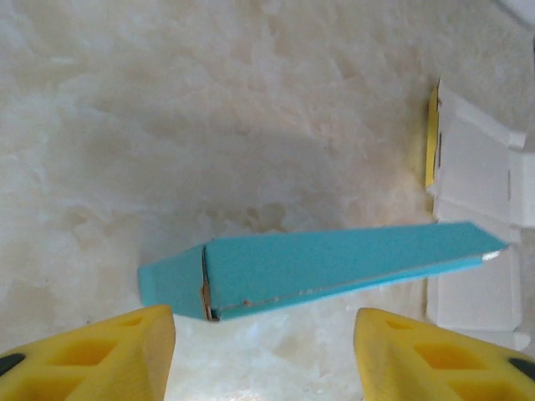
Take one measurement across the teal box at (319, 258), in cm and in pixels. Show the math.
True size ≈ 23.2 cm
Opposite edges: (141, 296), (475, 225)
Size in pixels = √((475 − 141)² + (296 − 225)²) = 341 px
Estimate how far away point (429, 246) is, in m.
0.190
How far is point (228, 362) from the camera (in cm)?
25.9
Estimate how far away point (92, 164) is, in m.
0.223
